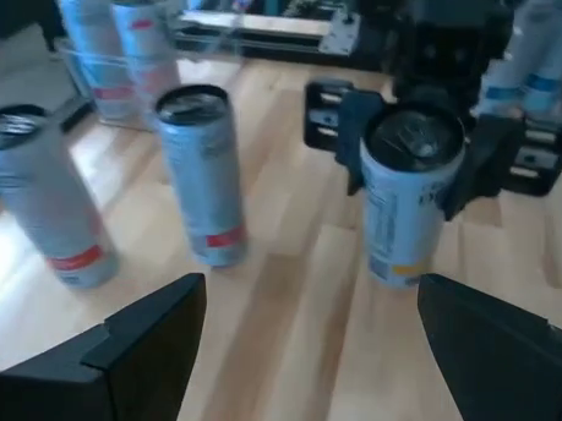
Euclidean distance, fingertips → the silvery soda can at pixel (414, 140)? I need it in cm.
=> 16.0 cm
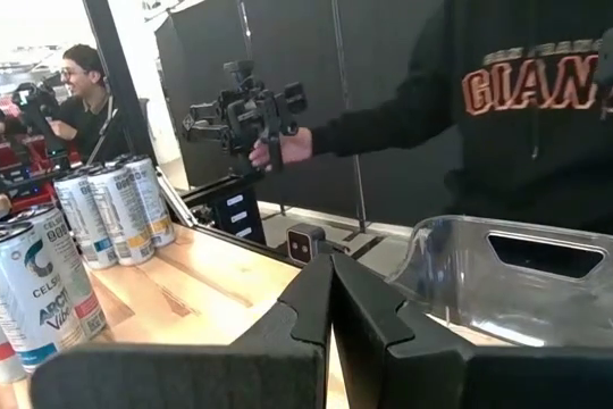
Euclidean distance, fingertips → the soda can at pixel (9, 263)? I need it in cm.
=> 33.4 cm
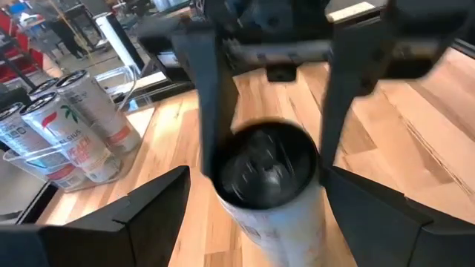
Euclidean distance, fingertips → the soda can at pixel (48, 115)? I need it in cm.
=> 36.3 cm
